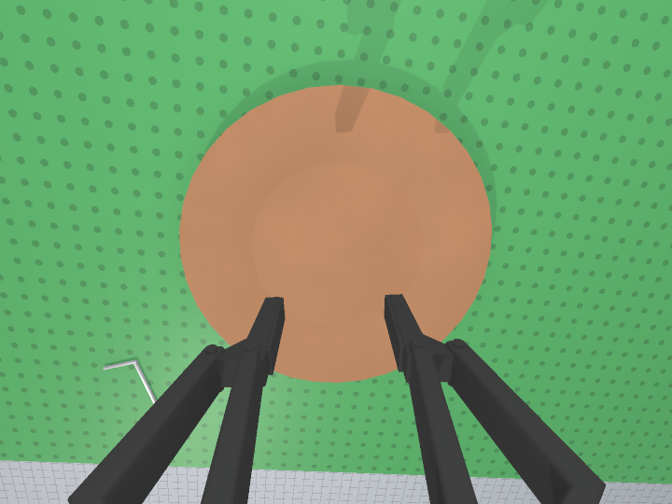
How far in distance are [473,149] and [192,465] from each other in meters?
0.37

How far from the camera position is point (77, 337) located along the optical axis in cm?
28.2

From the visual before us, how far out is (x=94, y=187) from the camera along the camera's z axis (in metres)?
0.24

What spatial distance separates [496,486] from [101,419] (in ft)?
4.98

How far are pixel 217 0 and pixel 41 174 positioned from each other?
165 mm

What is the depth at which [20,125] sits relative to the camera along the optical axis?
230 millimetres

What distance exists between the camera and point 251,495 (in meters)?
1.29

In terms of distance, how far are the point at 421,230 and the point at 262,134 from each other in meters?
0.13

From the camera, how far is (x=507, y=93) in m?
0.24

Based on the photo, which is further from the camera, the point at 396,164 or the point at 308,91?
the point at 396,164

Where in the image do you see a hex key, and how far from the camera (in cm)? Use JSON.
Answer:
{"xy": [140, 373], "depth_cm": 29.3}

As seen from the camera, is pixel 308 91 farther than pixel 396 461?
No

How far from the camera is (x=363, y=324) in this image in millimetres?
286

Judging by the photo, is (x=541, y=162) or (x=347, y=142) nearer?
(x=347, y=142)

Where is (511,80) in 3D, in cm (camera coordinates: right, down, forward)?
(11.7, -11.5, 23.6)

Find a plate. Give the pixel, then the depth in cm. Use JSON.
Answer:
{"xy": [335, 227], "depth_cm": 25.9}

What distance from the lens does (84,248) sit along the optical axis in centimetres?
25.9

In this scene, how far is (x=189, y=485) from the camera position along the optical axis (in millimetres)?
1264

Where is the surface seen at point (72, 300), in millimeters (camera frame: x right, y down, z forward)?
(-204, 37, 272)
